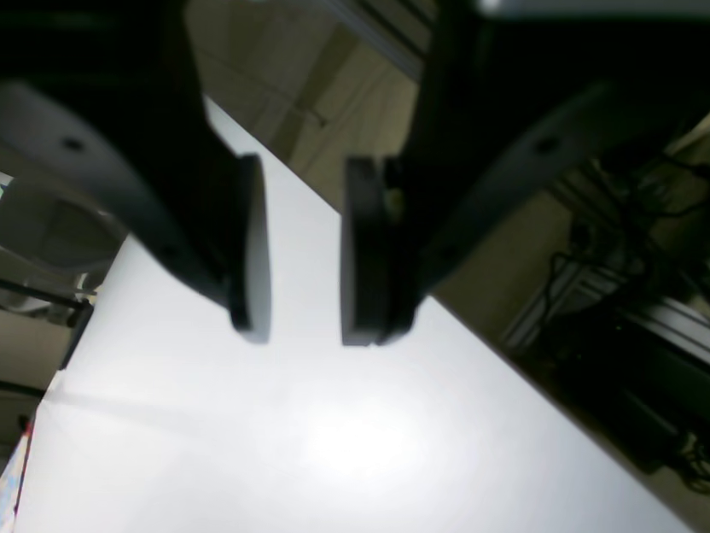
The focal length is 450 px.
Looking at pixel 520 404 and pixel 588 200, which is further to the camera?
pixel 588 200

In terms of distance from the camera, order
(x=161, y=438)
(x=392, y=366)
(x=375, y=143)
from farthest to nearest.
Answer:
1. (x=375, y=143)
2. (x=161, y=438)
3. (x=392, y=366)

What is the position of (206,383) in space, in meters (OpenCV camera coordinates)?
(-0.140, 0.110, 0.419)

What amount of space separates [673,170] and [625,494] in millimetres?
936

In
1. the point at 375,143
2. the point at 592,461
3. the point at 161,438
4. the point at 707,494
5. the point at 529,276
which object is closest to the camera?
the point at 592,461

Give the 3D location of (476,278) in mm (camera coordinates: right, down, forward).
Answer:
(300, 31, 1167)

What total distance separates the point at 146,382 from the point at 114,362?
17.9cm

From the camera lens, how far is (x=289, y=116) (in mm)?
2522

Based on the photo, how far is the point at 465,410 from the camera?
0.210 m

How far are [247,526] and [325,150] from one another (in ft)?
6.250

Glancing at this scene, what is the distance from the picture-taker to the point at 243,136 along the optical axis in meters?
0.575

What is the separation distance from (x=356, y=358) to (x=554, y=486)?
128mm

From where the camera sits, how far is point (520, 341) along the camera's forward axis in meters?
0.992

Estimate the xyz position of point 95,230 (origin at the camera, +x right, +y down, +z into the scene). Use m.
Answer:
(-1.289, -0.181, 2.174)

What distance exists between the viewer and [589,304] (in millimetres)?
921

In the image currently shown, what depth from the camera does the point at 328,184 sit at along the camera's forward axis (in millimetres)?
1928

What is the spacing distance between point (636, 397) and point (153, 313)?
31.08 inches

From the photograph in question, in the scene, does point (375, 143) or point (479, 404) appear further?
point (375, 143)

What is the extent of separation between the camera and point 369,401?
0.256 meters

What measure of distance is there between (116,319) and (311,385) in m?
0.614

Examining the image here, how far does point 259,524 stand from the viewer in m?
0.283

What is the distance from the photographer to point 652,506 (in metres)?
0.152

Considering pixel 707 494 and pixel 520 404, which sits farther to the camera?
pixel 707 494
